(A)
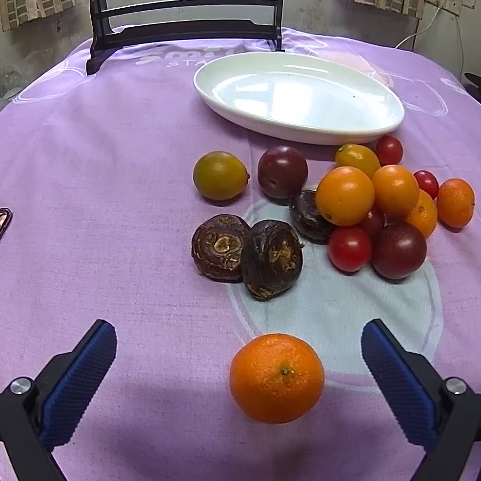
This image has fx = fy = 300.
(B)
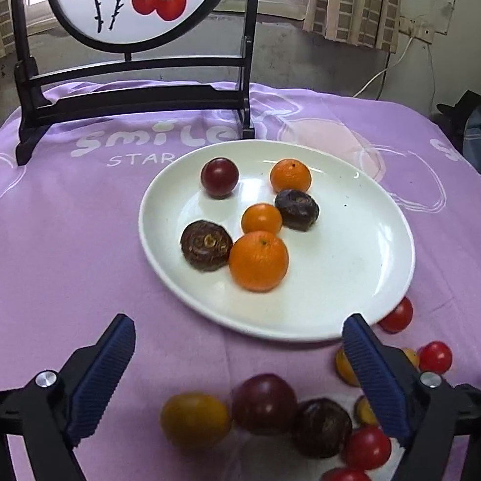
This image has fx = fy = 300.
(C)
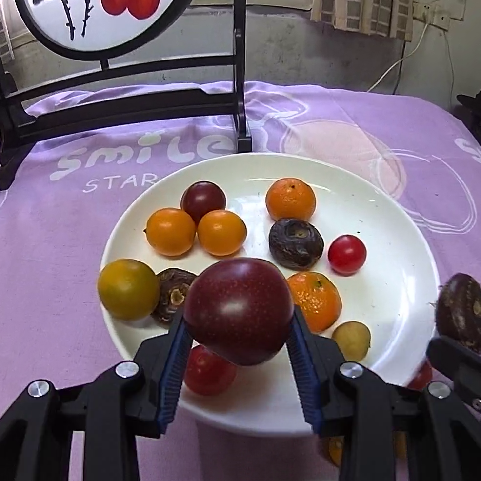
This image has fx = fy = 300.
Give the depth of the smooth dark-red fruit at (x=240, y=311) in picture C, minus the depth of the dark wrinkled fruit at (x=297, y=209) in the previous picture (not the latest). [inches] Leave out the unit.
-7.2
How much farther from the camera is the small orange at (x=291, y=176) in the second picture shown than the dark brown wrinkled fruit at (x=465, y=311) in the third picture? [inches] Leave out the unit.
7.9
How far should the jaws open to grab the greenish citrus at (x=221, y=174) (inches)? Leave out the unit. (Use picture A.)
1.6
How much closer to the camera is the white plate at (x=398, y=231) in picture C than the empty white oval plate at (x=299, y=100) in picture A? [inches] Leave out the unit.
4.1
